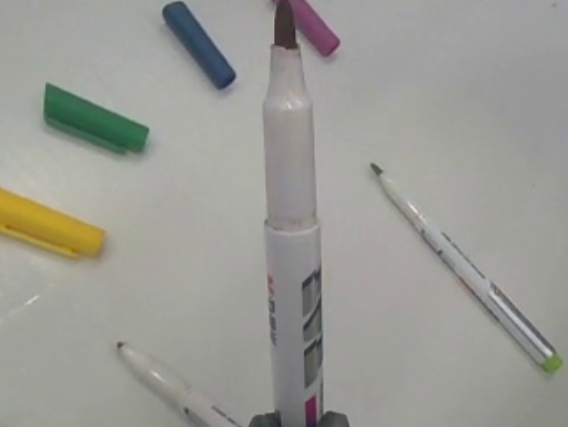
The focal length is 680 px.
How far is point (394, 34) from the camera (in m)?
0.375
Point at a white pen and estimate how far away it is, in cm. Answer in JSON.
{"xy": [493, 300], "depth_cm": 33.4}
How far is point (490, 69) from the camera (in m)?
0.405
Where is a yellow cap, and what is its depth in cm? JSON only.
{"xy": [14, 214], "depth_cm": 23.9}
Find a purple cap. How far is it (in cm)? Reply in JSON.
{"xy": [310, 21], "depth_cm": 33.8}
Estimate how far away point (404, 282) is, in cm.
32.0
